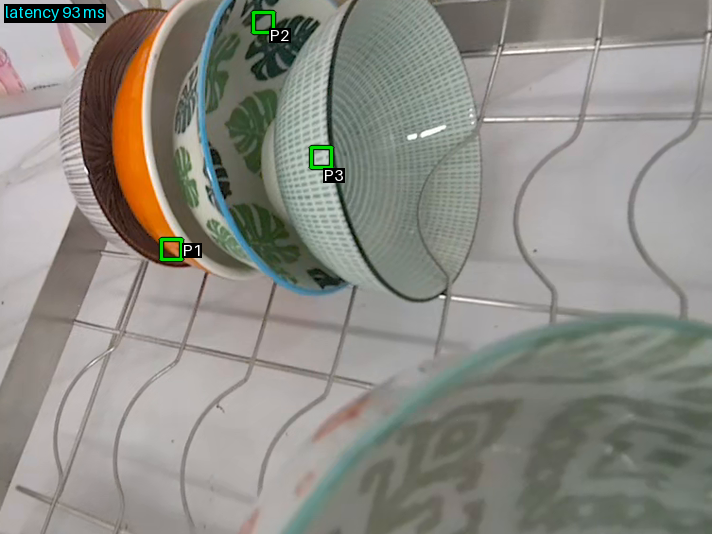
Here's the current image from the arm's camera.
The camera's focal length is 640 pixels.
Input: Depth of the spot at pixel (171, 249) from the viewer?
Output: 258 millimeters
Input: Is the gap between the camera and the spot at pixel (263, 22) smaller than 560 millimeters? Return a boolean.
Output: true
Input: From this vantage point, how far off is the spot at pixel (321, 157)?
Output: 211 millimeters
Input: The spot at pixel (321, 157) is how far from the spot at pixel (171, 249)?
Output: 84 millimeters
